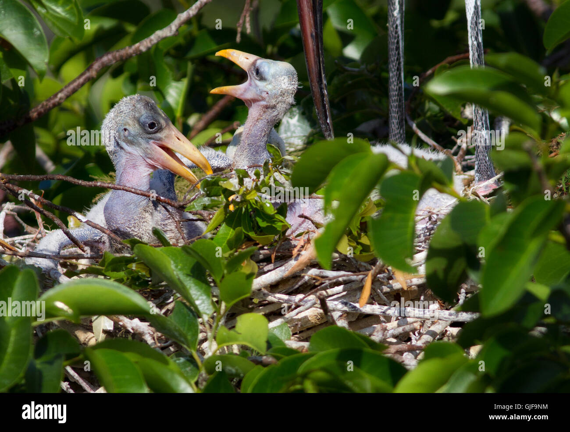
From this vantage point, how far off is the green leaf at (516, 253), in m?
0.684 m
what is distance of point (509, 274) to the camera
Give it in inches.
26.8 in
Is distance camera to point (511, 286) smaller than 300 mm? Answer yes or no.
no
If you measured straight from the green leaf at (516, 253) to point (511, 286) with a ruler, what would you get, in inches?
1.1 in
